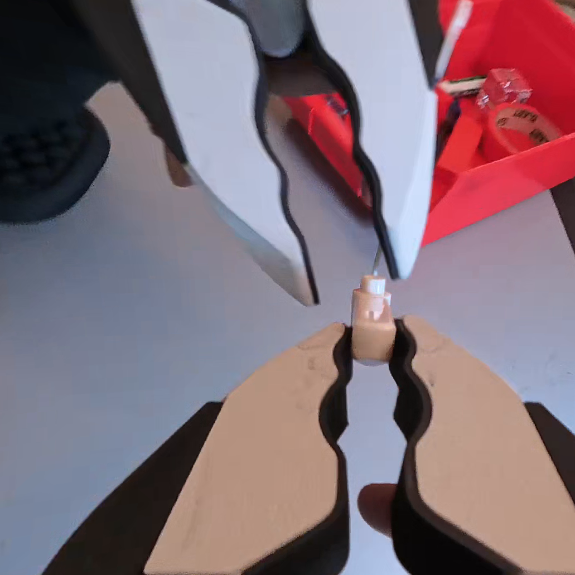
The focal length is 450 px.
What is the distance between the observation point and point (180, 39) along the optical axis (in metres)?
0.140

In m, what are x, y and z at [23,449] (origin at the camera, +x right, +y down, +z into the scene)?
(-0.144, 0.095, 0.277)

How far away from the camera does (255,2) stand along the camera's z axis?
16.3 cm

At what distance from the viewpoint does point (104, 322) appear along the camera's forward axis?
32.7 centimetres

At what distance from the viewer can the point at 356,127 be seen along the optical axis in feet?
0.461

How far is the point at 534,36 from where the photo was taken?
0.489 metres

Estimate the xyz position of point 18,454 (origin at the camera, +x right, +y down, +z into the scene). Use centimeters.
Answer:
(-14.6, 9.7, 27.5)

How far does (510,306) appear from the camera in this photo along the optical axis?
373 millimetres

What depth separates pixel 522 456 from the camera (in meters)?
0.070

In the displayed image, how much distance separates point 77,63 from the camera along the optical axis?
260 mm

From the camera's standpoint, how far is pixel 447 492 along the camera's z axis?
0.066 metres
